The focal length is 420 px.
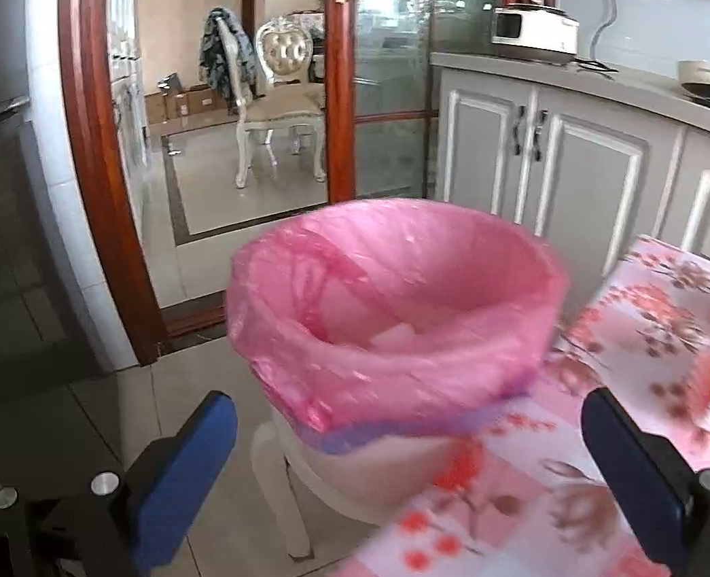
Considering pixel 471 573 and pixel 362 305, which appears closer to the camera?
pixel 471 573

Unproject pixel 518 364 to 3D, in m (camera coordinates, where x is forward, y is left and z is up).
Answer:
(0.250, -0.103, -0.049)

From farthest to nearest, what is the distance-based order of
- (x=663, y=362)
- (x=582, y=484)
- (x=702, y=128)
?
(x=702, y=128) → (x=663, y=362) → (x=582, y=484)

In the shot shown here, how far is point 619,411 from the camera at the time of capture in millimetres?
85

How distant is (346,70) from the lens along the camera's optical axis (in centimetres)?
111.3

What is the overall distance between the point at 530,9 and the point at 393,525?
129.8cm

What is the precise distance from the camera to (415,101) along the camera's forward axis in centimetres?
134.5

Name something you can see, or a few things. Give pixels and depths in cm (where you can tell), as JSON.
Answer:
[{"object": "pink bag", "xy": [398, 306], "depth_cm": 45.3}, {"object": "white stool", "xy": [281, 487]}, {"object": "floral tablecloth", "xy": [480, 565], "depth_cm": 18.6}, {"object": "cooker", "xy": [537, 31], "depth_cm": 97.0}]

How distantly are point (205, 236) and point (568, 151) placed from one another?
5.337 ft

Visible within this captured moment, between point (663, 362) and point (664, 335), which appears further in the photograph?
point (664, 335)

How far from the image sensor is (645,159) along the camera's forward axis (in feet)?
2.094

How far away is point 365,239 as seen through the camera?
420mm

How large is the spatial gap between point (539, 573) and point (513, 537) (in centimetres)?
2.8

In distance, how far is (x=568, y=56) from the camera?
1021 mm

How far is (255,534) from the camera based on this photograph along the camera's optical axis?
2.468 feet

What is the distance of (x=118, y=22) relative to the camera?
1545 mm

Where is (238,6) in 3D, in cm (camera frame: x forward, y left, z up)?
(441.2, 164.3, 360.9)

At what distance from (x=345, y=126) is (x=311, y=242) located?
939mm
